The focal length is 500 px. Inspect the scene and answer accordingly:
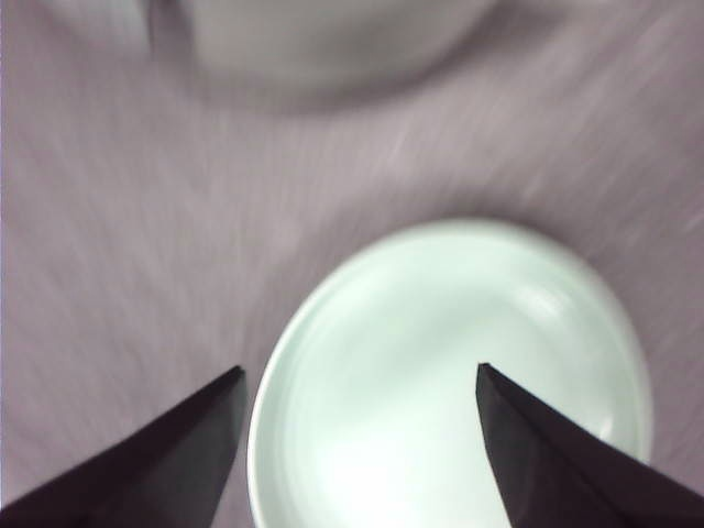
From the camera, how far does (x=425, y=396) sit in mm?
256

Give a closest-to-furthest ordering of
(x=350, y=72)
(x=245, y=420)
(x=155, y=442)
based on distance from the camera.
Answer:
1. (x=155, y=442)
2. (x=350, y=72)
3. (x=245, y=420)

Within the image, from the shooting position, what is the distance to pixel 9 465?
0.718 feet

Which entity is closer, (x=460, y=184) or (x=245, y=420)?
(x=245, y=420)

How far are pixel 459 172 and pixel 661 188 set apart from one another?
0.416 feet

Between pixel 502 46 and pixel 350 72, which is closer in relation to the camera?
pixel 350 72

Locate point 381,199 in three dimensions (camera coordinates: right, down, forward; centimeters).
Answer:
(1.0, -3.3, 25.7)

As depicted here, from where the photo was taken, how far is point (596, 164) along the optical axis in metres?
0.28

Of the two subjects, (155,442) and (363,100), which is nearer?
(155,442)

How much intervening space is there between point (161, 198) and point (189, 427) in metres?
0.17

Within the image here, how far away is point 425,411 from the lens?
0.26 meters

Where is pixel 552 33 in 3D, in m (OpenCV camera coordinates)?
(0.107, -0.128, 0.279)

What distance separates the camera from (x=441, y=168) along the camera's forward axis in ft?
0.87

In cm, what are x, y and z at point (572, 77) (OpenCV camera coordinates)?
(11.9, -10.4, 28.2)

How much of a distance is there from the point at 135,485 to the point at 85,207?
189mm

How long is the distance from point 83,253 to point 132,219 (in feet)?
0.09

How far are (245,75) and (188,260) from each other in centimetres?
9.0

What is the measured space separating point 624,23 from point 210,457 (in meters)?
0.32

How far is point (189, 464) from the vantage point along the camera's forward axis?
9.0 cm

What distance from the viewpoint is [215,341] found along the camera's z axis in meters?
0.24

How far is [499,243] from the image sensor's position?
9.60 inches

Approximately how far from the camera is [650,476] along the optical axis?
7.6cm

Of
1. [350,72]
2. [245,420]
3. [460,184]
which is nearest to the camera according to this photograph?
[350,72]
